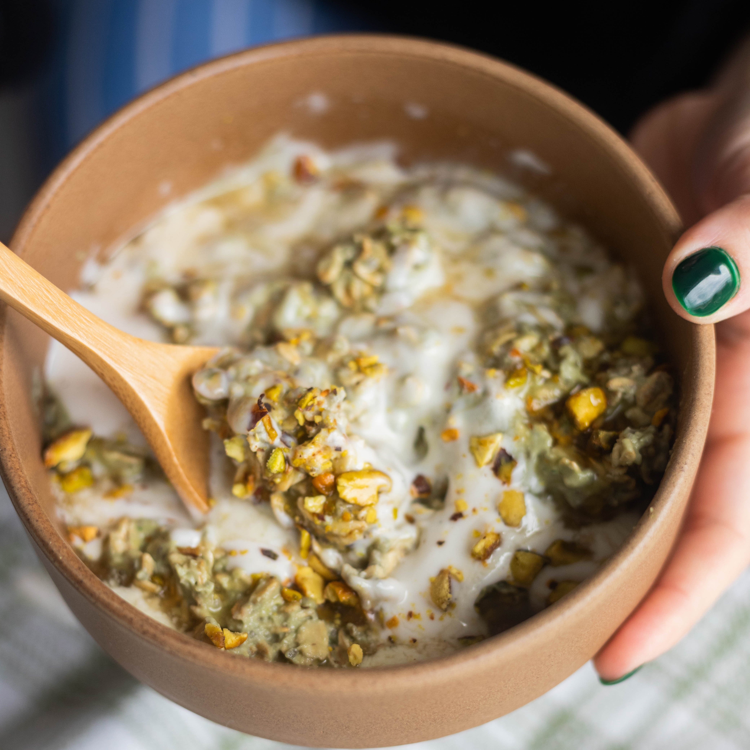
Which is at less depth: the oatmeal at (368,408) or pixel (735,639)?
oatmeal at (368,408)
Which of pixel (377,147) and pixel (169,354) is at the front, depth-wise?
pixel (169,354)
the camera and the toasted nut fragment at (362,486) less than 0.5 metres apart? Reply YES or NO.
YES.
